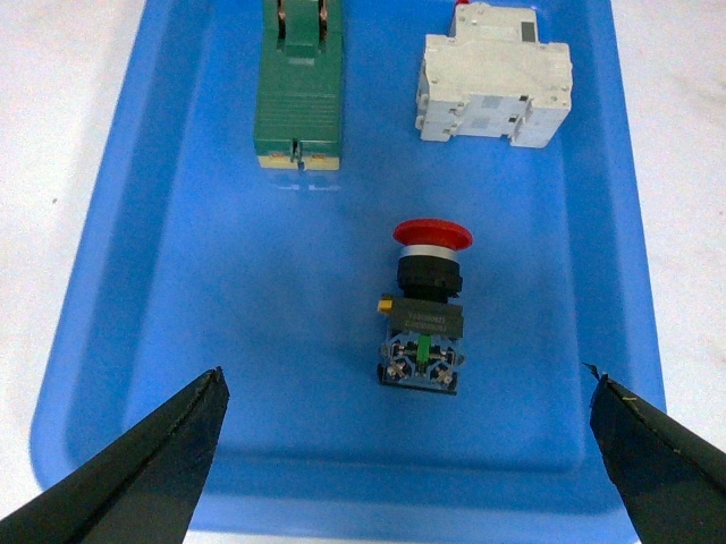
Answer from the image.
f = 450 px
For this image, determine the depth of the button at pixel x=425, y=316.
Seen from the camera, the button at pixel x=425, y=316 lies at a depth of 19.3 centimeters.
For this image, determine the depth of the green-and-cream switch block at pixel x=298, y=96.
Seen from the camera, the green-and-cream switch block at pixel x=298, y=96 lies at a depth of 23.0 centimeters.
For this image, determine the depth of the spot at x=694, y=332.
Seen from the camera, the spot at x=694, y=332 lies at a depth of 23.1 centimeters.
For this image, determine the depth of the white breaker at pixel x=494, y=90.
Seen from the camera, the white breaker at pixel x=494, y=90 lies at a depth of 22.6 centimeters.
